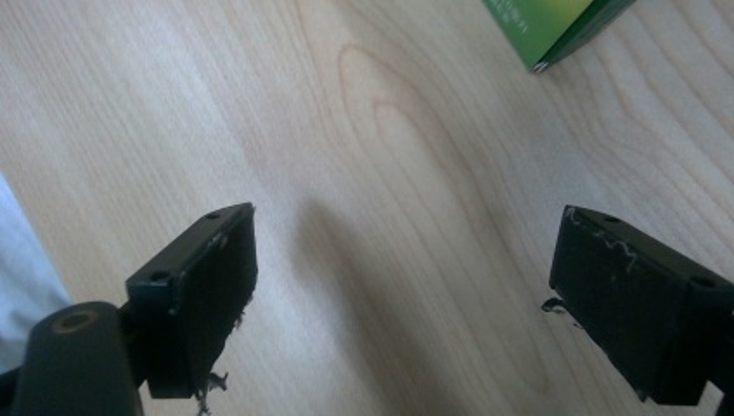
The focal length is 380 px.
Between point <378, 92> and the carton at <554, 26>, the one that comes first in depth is the carton at <554, 26>.
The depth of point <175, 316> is 62 millimetres.
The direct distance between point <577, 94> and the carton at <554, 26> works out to 31 millimetres.
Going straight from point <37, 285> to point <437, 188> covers 208 millimetres.
